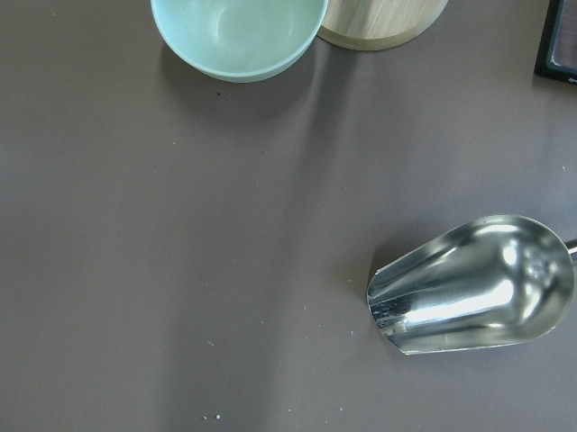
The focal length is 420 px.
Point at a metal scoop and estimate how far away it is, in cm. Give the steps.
Location: (489, 283)
Opposite edges: (467, 223), (480, 348)
Span in the image = sqrt((480 - 467)^2 + (348 - 223)^2) = 126 px
Actual span: about 9.9 cm
Depth = focal length * actual span / span in the image = 420 * 9.9 / 126 = 33.0 cm
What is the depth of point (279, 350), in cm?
34.9
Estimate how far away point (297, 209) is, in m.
0.356
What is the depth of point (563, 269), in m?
0.310
